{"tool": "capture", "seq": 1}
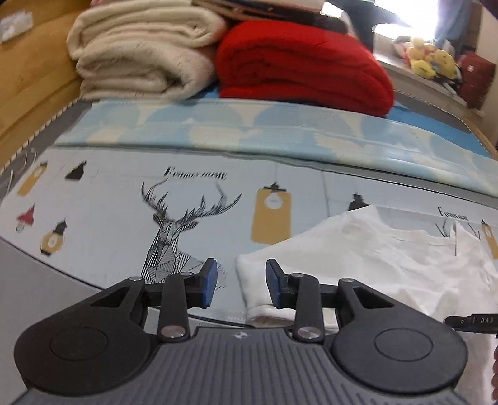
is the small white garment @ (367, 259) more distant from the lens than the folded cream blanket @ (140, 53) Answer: nope
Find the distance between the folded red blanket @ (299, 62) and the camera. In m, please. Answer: From where the picture was taken, the folded red blanket @ (299, 62) is about 0.535 m away.
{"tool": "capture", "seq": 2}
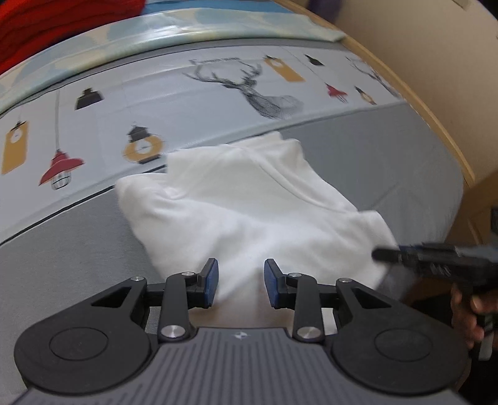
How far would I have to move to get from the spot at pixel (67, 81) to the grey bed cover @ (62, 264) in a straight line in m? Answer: Measured in 3D, the distance from the spot at pixel (67, 81) to the grey bed cover @ (62, 264) is 0.415 m.
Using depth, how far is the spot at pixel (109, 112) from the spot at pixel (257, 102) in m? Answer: The 3D distance between the spot at pixel (109, 112) and the spot at pixel (257, 102) comes to 0.271 m.
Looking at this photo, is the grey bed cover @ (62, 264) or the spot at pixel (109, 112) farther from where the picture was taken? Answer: Of the grey bed cover @ (62, 264) and the spot at pixel (109, 112), the one farther from the camera is the spot at pixel (109, 112).
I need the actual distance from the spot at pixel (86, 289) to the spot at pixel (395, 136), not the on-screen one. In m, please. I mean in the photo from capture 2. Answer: The actual distance between the spot at pixel (86, 289) and the spot at pixel (395, 136) is close to 0.693 m.
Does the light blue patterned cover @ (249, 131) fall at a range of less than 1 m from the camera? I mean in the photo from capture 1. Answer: yep
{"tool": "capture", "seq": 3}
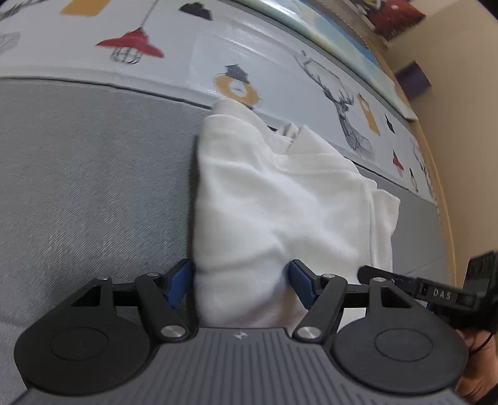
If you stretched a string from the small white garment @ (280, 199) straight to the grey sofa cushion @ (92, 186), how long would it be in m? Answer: The 3D distance between the small white garment @ (280, 199) and the grey sofa cushion @ (92, 186) comes to 0.138 m.
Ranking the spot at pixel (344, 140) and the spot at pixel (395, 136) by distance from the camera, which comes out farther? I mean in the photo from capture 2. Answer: Between the spot at pixel (344, 140) and the spot at pixel (395, 136), the one lying at greater depth is the spot at pixel (395, 136).
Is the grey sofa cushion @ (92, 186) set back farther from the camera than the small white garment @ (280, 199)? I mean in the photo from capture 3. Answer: nope
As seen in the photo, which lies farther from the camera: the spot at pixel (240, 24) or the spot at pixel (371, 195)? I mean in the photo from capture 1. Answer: As for the spot at pixel (240, 24) and the spot at pixel (371, 195), the farther away is the spot at pixel (240, 24).
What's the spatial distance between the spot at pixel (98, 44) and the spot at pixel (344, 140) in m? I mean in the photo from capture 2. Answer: Taking depth into account, the spot at pixel (98, 44) and the spot at pixel (344, 140) are 0.662 m apart.
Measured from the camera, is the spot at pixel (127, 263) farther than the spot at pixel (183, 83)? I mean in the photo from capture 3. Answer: nope
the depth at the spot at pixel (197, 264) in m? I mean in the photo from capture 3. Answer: The spot at pixel (197, 264) is at a depth of 0.142 m.
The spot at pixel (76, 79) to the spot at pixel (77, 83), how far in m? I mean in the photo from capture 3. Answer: Measured in 3D, the distance from the spot at pixel (76, 79) to the spot at pixel (77, 83) is 0.006 m.
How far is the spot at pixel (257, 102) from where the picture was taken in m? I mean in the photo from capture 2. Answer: The spot at pixel (257, 102) sits 0.406 m from the camera.
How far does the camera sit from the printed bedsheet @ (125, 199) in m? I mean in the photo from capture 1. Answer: Along the camera's viewing axis, the printed bedsheet @ (125, 199) is 0.389 m out.
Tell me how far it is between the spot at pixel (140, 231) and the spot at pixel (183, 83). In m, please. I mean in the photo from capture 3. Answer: The spot at pixel (140, 231) and the spot at pixel (183, 83) are 0.156 m apart.
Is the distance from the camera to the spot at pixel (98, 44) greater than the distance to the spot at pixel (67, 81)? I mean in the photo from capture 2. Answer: yep
